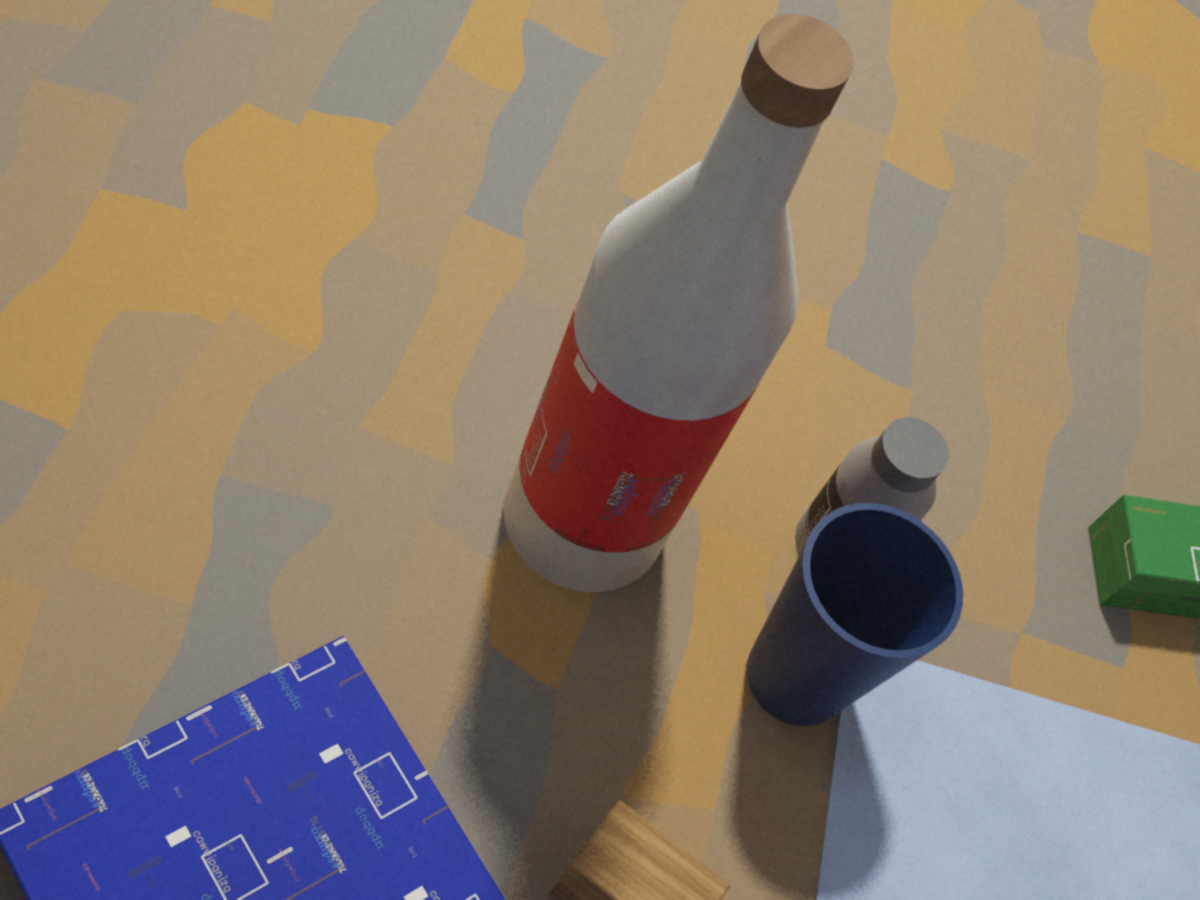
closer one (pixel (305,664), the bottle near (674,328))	the bottle near (674,328)
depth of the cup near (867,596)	67 centimetres
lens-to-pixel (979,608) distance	74 centimetres
